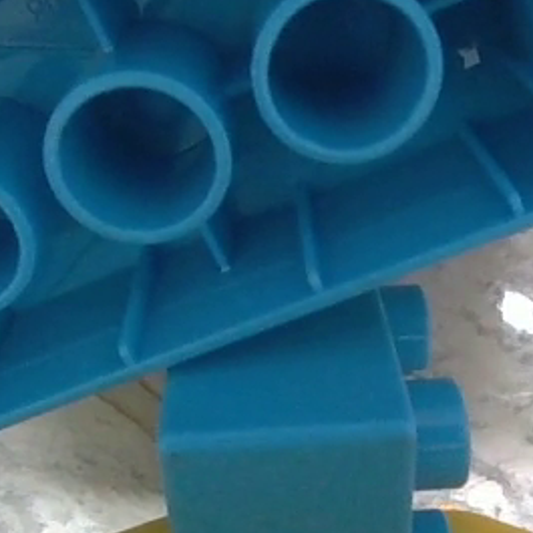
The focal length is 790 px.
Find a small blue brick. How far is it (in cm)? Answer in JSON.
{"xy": [294, 517], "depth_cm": 6.1}
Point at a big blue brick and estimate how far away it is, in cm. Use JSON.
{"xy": [143, 135], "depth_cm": 7.2}
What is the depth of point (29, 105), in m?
0.073
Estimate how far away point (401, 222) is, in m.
0.064
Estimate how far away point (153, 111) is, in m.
0.071
